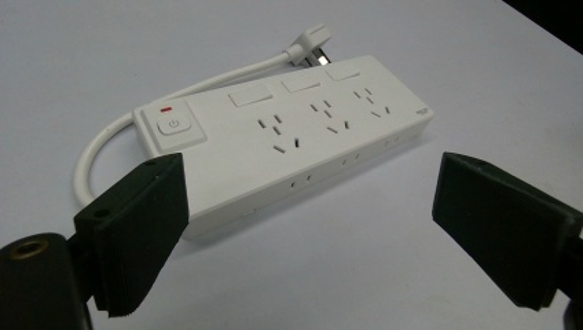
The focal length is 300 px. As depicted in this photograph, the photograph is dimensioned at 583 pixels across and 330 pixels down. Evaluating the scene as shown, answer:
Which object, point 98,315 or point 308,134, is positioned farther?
point 308,134

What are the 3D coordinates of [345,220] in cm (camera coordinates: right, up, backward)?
(3.6, -3.7, -19.7)

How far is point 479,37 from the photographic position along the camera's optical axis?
0.41 metres

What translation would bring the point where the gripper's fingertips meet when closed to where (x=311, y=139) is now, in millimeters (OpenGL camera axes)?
(3, 19, -88)

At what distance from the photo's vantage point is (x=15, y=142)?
0.18 m

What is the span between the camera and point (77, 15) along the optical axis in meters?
0.26

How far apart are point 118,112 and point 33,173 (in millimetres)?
64

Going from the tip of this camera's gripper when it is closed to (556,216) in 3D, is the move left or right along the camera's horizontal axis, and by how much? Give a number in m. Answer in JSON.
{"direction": "right", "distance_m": 0.048}

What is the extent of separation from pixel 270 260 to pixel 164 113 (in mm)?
111

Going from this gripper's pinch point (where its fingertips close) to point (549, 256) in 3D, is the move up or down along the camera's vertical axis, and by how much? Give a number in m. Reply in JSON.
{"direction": "down", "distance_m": 0.018}

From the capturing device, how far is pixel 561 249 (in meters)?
0.06

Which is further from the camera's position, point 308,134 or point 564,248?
point 308,134

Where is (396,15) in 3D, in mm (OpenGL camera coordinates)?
(139, 198, -393)

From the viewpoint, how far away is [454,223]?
9.2 centimetres

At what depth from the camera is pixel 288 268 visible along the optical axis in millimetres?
172

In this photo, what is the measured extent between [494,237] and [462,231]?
0.42 inches

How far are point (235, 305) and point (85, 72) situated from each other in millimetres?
207

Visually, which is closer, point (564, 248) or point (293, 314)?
point (564, 248)

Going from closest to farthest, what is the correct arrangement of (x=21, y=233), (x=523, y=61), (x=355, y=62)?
(x=21, y=233) < (x=355, y=62) < (x=523, y=61)

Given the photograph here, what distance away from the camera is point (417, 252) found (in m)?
0.19

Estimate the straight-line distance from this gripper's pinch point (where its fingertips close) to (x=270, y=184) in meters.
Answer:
0.07

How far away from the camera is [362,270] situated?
0.18 m

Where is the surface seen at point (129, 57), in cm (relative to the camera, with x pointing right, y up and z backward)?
(-13.5, 9.0, -24.7)

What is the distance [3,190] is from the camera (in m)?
0.17

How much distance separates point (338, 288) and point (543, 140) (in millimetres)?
275

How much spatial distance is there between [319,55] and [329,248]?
176 millimetres

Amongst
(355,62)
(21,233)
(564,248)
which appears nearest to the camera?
(564,248)
